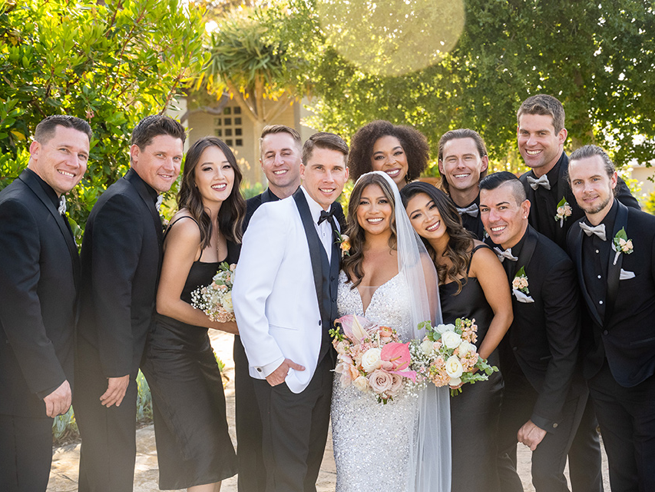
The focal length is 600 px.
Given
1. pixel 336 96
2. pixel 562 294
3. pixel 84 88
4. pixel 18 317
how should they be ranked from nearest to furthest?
pixel 18 317 < pixel 562 294 < pixel 84 88 < pixel 336 96

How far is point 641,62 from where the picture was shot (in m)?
8.55

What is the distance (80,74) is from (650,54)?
297 inches

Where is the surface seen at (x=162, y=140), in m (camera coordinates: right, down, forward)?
(-1.13, -0.72, 4.09)

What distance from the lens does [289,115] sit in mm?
25423

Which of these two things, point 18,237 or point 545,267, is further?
point 545,267

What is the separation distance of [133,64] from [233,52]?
1499cm

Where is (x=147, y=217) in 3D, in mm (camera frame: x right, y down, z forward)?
(-1168, -182, 3901)

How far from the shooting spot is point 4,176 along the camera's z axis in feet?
15.0

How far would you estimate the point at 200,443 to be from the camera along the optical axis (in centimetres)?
399

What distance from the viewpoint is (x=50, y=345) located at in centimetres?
338

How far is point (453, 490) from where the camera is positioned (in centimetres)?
380

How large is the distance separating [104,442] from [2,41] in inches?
135

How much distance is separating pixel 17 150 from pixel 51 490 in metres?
2.87

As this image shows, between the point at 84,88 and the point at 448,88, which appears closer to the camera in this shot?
the point at 84,88

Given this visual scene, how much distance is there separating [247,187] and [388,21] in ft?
32.1

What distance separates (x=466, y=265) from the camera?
12.9 ft

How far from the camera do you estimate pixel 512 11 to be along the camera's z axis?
8.62m

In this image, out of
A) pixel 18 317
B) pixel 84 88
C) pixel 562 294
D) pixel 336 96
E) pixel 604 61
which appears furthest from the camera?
pixel 336 96

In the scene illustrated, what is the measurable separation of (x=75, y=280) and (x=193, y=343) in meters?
0.89

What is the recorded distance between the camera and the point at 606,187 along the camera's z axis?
151 inches

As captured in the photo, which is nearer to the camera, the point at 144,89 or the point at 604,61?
the point at 144,89

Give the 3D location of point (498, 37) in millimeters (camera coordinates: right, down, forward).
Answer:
(2514, -3060, 8803)
